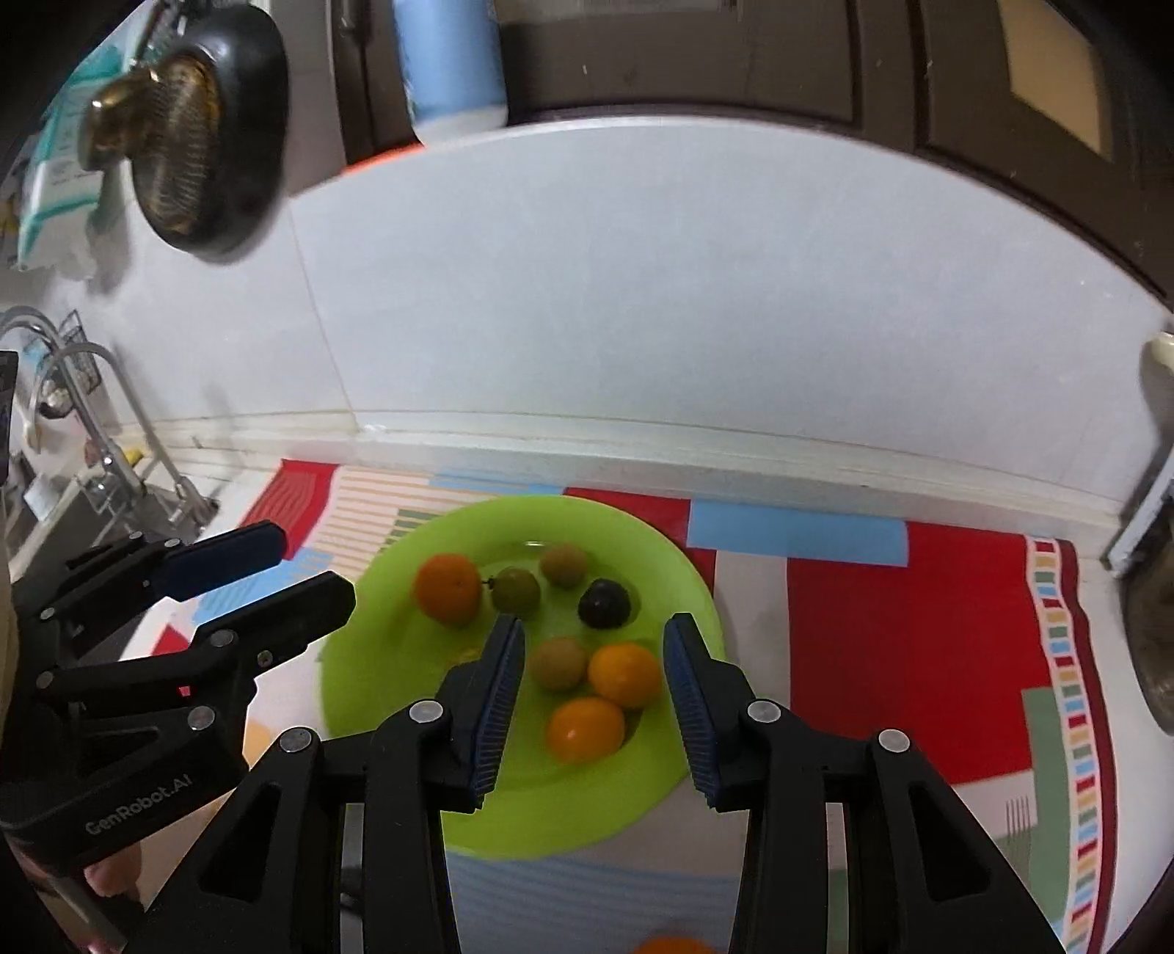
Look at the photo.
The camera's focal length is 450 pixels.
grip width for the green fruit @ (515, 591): 1 inch
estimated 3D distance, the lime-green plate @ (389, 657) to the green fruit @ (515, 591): 3 inches
